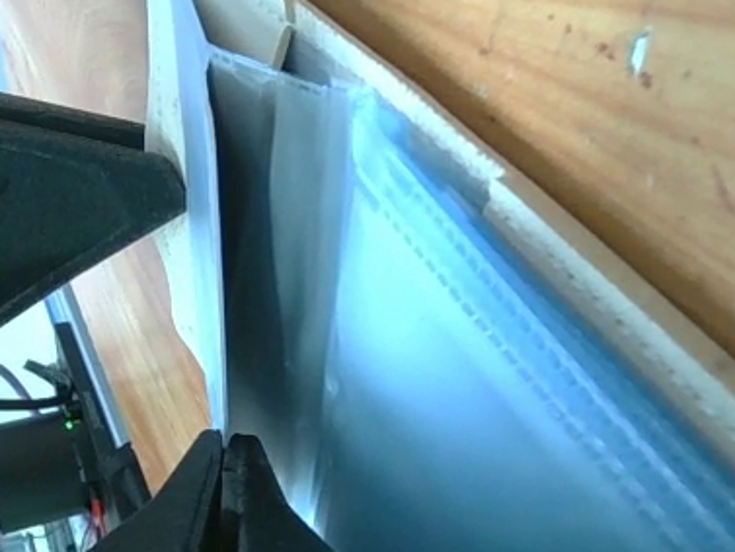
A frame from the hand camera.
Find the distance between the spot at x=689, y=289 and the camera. 0.069 m
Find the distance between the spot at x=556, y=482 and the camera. 0.084 m
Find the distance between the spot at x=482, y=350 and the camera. 0.089 m
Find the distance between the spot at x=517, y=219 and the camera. 0.081 m
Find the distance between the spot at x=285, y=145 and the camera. 0.118 m
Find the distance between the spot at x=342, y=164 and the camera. 0.106 m
